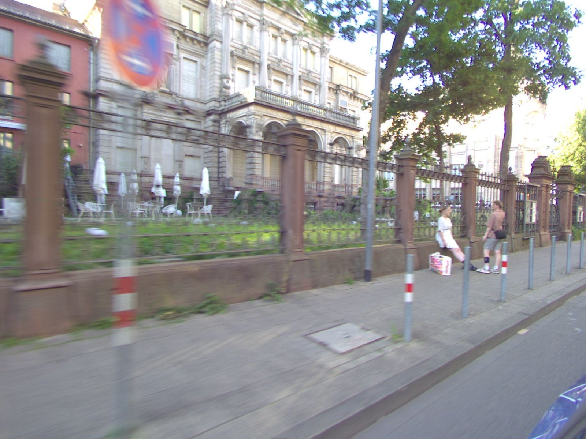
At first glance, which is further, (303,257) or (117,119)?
(303,257)

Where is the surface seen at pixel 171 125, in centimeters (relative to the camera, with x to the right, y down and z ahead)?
(-149, -111, 436)

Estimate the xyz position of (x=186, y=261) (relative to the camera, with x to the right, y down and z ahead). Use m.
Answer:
(-1.34, 0.51, 4.52)

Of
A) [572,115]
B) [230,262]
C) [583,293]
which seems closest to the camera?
[230,262]

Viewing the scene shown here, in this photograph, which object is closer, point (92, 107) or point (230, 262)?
point (92, 107)

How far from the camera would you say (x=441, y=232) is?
9.17 meters

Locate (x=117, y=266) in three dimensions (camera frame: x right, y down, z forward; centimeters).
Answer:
(-199, 52, 404)

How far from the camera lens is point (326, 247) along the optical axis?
6957mm

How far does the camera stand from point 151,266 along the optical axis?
416 cm

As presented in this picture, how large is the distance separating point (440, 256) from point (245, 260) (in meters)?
4.85

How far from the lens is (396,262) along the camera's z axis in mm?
7598

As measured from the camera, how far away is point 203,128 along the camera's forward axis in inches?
185

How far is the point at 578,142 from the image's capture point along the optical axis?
26.0 meters

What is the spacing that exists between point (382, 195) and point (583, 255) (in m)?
9.36

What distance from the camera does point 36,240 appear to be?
222 inches

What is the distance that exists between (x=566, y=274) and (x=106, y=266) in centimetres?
966

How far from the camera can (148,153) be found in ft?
80.9

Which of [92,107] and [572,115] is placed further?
[572,115]

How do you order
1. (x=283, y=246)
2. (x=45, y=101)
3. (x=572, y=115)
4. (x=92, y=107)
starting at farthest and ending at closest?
(x=572, y=115), (x=283, y=246), (x=92, y=107), (x=45, y=101)

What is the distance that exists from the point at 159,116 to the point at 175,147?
2302 cm

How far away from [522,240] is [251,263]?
39.0 feet

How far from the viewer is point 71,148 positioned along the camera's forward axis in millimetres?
18167

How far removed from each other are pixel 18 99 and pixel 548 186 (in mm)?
17931
